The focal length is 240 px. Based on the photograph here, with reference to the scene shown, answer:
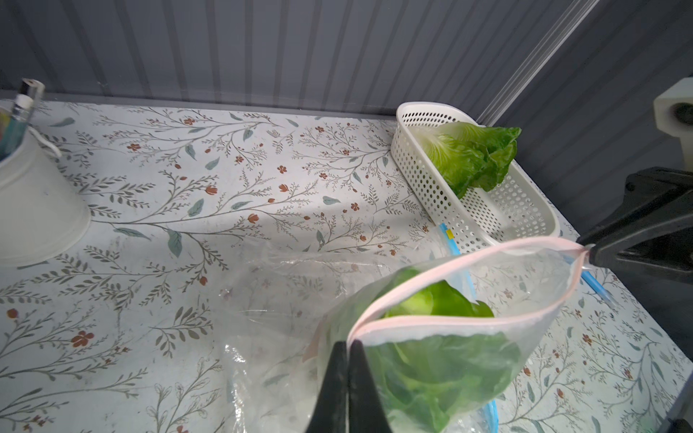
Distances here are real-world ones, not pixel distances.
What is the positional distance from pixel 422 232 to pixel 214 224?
345 mm

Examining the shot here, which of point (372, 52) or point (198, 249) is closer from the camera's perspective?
point (198, 249)

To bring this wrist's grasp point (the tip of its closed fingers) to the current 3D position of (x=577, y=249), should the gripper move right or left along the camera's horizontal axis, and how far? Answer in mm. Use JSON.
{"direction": "right", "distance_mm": 178}

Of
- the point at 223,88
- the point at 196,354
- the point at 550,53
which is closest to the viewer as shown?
the point at 196,354

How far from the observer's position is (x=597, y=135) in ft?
1.953

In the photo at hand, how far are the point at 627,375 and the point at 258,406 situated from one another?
607mm

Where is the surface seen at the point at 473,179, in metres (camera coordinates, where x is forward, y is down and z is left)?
(0.472, -0.067, -0.248)

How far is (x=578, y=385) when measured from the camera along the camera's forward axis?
0.378 meters

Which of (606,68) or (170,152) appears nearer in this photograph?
(170,152)

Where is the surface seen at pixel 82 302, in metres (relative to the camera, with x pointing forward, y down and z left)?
(0.246, 0.082, 0.268)

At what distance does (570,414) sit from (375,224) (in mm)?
380

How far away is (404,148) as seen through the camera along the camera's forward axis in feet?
1.590

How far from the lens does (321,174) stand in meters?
0.447

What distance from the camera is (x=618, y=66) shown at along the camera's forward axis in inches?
21.84

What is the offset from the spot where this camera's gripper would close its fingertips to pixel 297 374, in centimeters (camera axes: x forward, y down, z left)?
(17.7, 11.5, 5.4)

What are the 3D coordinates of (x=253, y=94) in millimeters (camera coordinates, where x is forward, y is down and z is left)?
(500, -236, 191)

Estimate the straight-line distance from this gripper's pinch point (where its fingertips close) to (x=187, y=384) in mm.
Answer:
236

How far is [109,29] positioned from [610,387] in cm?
93.4

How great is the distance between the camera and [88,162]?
12.70 inches

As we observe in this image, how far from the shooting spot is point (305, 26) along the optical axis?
0.437 metres

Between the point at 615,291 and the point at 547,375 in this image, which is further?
the point at 615,291

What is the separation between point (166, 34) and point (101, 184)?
24.0cm

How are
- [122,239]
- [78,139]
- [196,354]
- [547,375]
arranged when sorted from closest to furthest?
[196,354] < [122,239] < [78,139] < [547,375]

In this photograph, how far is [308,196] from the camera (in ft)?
1.351

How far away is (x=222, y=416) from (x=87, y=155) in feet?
1.175

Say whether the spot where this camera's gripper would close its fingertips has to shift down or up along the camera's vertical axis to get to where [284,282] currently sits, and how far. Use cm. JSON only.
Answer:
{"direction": "down", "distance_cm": 3.2}

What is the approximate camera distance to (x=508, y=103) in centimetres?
77.3
